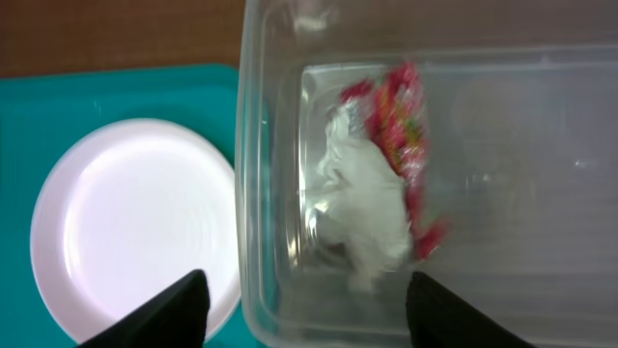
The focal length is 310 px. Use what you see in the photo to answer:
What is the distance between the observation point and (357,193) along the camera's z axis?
0.216 m

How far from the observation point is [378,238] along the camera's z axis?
0.211m

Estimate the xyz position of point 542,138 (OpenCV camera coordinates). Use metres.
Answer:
(0.174, -0.025, 0.228)

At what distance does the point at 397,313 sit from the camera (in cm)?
23.2

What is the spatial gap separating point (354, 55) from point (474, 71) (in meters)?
0.093

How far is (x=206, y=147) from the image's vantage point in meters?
0.248

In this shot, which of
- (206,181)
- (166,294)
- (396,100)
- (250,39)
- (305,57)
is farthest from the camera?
(206,181)

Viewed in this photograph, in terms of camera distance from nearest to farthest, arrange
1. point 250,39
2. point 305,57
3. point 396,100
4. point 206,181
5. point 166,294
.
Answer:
point 166,294, point 250,39, point 396,100, point 305,57, point 206,181

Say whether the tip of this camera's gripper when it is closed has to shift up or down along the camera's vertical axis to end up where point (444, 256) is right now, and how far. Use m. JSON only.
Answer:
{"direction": "down", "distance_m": 0.028}

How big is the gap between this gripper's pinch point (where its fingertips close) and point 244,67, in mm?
113

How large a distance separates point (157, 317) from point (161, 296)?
10mm

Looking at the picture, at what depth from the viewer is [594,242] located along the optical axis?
0.219 m

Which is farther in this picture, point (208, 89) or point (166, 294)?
point (208, 89)

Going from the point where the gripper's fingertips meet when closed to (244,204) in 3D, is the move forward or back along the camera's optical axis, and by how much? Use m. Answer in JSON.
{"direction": "forward", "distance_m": 0.060}

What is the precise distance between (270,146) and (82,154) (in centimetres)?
15.8

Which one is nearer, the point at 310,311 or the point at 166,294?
the point at 166,294

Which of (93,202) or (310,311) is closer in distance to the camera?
(310,311)

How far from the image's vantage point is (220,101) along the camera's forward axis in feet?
0.872

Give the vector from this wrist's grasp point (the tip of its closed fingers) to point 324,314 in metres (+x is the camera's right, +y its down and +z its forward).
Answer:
(0.015, 0.075, 0.147)

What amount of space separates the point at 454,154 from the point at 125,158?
0.268 m

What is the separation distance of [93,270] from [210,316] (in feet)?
0.371

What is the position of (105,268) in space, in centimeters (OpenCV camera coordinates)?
(-17.1, 8.2, 26.6)

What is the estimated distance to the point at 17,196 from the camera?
0.938ft

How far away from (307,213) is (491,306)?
149 mm

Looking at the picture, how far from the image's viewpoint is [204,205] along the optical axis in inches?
10.16

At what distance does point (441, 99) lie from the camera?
0.241 m

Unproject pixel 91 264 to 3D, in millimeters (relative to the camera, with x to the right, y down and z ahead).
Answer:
(-184, 79, 266)
